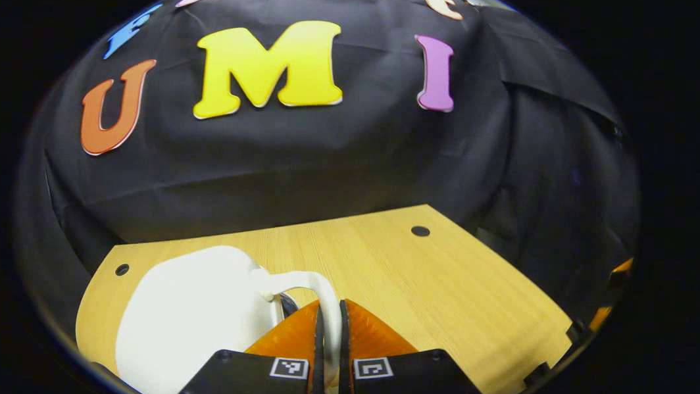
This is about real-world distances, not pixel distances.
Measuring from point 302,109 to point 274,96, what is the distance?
0.07 meters

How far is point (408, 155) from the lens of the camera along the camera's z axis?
0.55 metres

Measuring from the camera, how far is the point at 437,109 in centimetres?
51.0

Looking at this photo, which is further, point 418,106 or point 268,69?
point 418,106

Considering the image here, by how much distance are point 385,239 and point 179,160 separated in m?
0.53

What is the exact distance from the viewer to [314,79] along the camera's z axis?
38.1 centimetres

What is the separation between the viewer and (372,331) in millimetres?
82

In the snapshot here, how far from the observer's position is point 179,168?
35.1 cm

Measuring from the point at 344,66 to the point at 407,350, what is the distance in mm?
525

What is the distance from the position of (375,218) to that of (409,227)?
0.325ft

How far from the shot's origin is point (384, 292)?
0.33 meters

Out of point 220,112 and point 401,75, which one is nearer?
point 220,112

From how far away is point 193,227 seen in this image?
41.6 centimetres

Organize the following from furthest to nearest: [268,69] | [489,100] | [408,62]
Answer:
[489,100], [408,62], [268,69]

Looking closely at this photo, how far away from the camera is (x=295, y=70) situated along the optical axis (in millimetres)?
357

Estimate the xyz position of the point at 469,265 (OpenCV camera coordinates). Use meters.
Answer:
(0.273, 0.167, 0.392)

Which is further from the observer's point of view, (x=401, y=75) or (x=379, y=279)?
(x=401, y=75)

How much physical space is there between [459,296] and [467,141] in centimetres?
51.9

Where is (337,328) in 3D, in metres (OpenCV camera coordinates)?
(-0.006, 0.077, 0.088)

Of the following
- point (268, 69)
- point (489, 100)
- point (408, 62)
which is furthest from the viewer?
point (489, 100)

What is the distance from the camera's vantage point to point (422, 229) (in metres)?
0.53

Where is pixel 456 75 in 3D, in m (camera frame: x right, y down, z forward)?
(0.334, -0.434, 0.476)

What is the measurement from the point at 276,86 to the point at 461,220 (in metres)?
0.74
